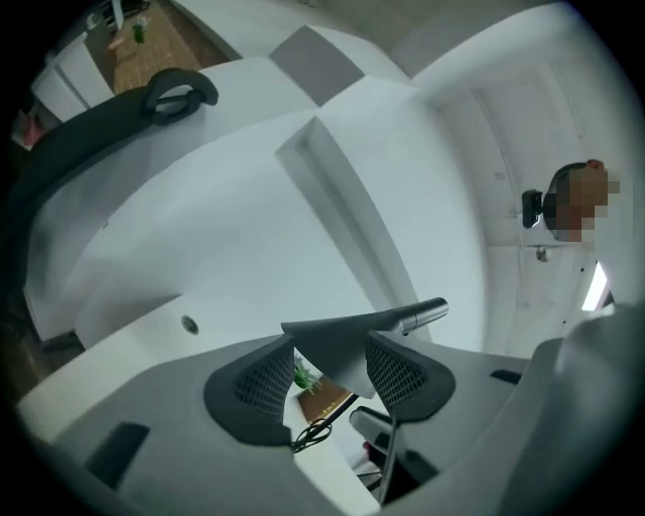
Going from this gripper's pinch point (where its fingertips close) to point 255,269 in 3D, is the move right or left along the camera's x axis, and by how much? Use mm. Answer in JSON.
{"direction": "left", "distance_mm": 251}

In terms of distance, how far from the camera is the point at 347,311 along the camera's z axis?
0.66 metres

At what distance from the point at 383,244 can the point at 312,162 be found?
461mm

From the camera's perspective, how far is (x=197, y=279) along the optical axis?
0.42 metres

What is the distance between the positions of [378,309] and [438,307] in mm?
532

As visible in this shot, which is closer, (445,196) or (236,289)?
(236,289)

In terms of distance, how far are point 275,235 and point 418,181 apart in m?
0.64

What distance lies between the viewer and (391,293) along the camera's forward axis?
0.78 metres

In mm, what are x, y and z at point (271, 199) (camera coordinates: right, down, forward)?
(-198, -218, 523)

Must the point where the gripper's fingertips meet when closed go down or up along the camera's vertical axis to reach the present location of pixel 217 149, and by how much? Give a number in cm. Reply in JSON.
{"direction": "up", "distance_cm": 35.2}

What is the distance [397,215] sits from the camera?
21.06 inches

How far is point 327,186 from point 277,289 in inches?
18.29

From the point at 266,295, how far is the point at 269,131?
556mm

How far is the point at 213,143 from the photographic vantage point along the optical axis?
28.4 centimetres

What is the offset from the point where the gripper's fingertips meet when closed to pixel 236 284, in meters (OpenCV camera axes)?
(-0.311, 0.038, 0.362)

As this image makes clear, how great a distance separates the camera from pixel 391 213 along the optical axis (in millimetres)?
529

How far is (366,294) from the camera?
704 millimetres

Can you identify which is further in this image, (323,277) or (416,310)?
(323,277)

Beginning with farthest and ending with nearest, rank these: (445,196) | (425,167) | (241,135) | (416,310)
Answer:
(445,196) → (425,167) → (241,135) → (416,310)

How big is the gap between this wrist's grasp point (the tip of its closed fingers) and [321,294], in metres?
0.51

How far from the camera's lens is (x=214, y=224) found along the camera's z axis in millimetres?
440

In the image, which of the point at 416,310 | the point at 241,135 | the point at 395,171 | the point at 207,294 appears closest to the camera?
the point at 416,310

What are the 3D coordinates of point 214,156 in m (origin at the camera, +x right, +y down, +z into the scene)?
(-0.316, -0.288, 0.328)

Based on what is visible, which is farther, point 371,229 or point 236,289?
point 371,229

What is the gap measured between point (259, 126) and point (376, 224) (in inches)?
20.51

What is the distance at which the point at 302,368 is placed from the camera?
1.762 ft

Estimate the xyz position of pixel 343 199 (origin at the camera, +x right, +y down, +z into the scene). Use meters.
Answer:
(0.078, -0.258, 0.636)
